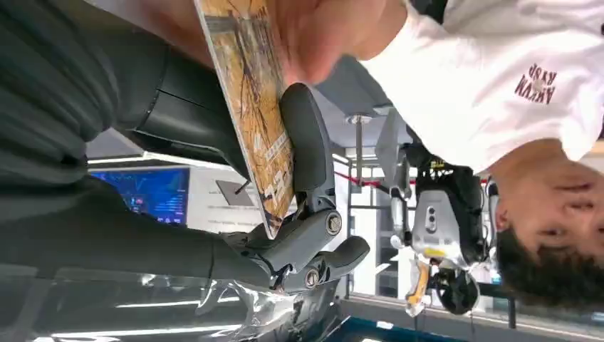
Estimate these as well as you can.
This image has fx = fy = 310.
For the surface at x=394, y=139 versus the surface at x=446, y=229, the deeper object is the surface at x=394, y=139.
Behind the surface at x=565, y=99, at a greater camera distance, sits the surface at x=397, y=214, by 1.34 meters.
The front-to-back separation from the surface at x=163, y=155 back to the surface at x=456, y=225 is 0.54 meters.
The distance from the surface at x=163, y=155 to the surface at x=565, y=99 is 0.98 meters.
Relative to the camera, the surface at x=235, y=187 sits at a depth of 2.38 meters.
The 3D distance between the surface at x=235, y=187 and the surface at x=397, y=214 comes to 1.21 meters.
